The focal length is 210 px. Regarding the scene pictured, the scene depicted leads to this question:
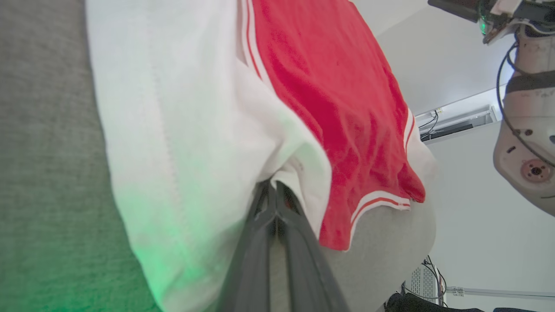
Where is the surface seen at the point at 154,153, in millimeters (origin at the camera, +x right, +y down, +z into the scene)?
(-45, 1, 79)

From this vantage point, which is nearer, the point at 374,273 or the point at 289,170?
the point at 289,170

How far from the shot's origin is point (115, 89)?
76 millimetres

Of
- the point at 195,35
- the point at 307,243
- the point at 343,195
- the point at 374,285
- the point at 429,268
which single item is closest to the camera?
the point at 307,243

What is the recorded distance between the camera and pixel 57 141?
0.217ft

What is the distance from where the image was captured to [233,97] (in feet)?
0.317

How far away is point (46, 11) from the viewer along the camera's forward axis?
0.068 meters

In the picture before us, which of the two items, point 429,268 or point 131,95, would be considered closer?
point 131,95

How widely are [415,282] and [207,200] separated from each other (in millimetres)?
1270

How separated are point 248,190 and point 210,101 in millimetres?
41

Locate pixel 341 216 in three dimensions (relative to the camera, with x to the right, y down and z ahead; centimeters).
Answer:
(4.3, 4.4, 14.1)

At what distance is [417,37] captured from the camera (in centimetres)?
67.3

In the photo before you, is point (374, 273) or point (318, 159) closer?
point (318, 159)

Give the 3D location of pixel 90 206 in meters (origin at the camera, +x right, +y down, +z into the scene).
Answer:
(-0.062, 0.019, 0.070)

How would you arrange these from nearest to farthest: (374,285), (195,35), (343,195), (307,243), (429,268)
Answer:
(307,243) → (195,35) → (343,195) → (374,285) → (429,268)

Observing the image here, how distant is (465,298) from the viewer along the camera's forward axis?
935 mm

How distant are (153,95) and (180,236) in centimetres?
5.4

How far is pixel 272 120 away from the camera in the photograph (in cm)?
10.2

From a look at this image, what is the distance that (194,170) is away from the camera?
0.277 ft

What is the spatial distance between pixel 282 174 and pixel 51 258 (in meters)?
0.085

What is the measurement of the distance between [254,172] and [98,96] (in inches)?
2.50

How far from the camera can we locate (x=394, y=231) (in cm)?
23.1

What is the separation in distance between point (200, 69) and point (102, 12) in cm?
4.1
